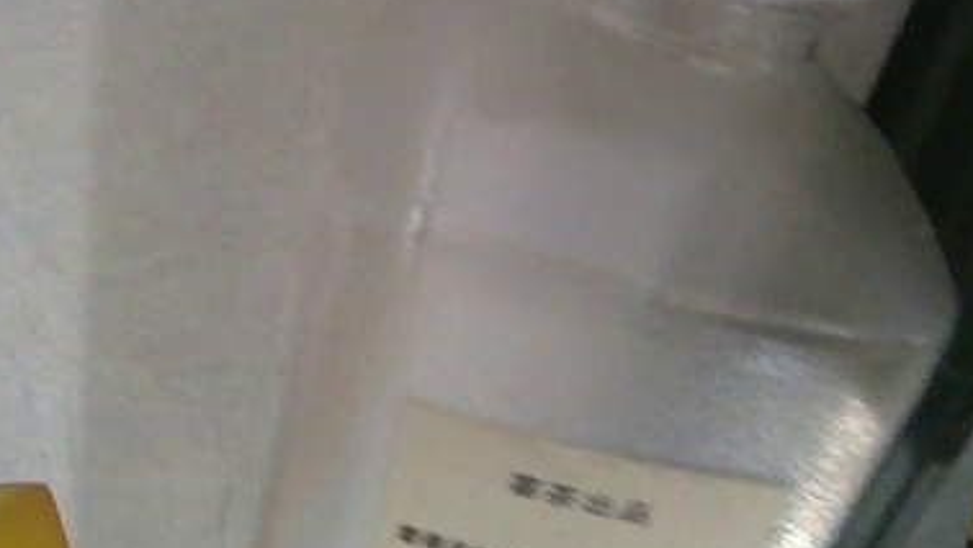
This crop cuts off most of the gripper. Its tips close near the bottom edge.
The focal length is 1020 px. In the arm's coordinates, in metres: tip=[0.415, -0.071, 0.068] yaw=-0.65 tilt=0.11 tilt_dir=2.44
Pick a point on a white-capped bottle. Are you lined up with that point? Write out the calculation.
White-capped bottle: at (588, 382)
Spot straight below the gripper: (513, 534)
Offset right in the picture ≈ 0.006 m
Offset up in the picture ≈ 0.020 m
Picture right, in the arm's axes = (cos(yaw), sin(yaw)) = (cos(-0.65), sin(-0.65)) = (0.796, -0.605)
Picture up, in the arm's axes = (-sin(yaw), cos(yaw)) = (0.605, 0.796)
Move = offset right × picture right + offset up × picture up = 0.006 × (0.796, -0.605) + 0.020 × (0.605, 0.796) = (0.017, 0.012) m
Target = tip + move = (0.415, -0.071) + (0.017, 0.012) = (0.432, -0.059) m
Length of the move = √(0.017² + 0.012²) = 0.021 m
Lined up (within 0.02 m)? 0.021 ≥ 0.02, so no
